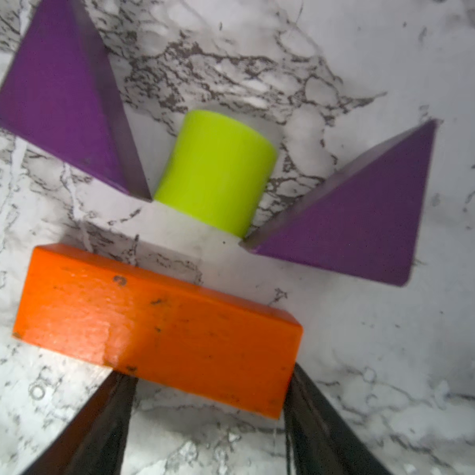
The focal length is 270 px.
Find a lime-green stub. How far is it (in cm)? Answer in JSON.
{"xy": [215, 168], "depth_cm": 8.0}
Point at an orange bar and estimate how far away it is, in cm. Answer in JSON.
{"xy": [158, 325], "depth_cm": 8.2}
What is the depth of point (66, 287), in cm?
8.2
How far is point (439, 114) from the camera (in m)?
0.095
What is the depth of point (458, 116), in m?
0.095
